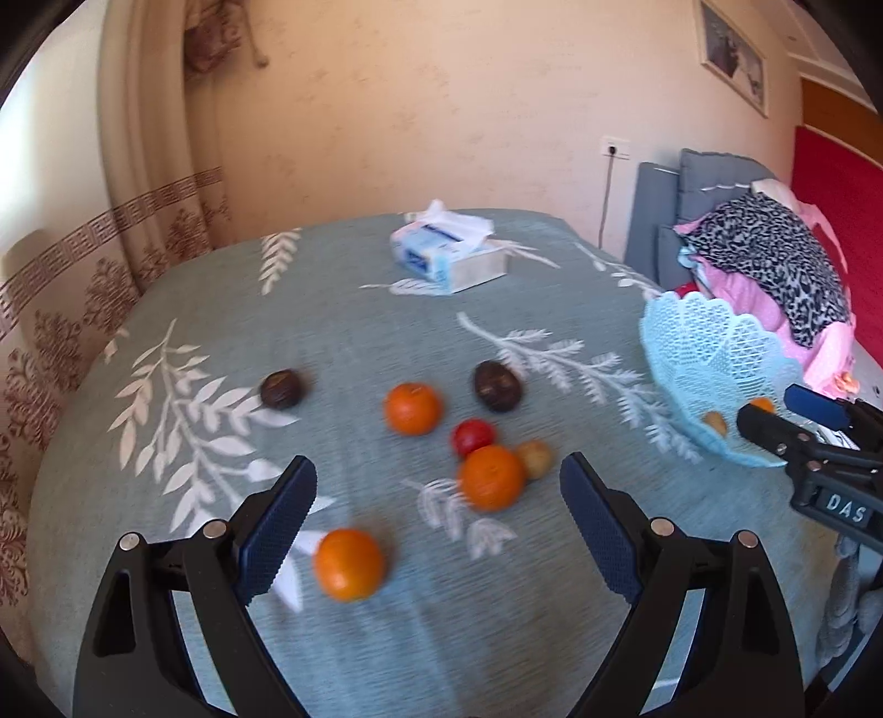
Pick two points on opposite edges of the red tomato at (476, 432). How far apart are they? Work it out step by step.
Actual size ≈ 3.0 cm
Opposite edges: (452, 446), (492, 424)
Apparent size = √((492 − 452)² + (446 − 424)²) = 46 px
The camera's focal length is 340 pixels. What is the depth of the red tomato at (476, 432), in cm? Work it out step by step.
Distance = focal length × actual size ÷ apparent size = 340 × 3.0 ÷ 46 = 22.2 cm
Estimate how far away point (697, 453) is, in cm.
21.3
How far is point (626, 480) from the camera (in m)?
0.20
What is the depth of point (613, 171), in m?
1.18
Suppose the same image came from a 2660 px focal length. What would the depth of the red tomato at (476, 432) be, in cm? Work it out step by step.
Distance = focal length × actual size ÷ apparent size = 2660 × 3.0 ÷ 46 = 173.5 cm
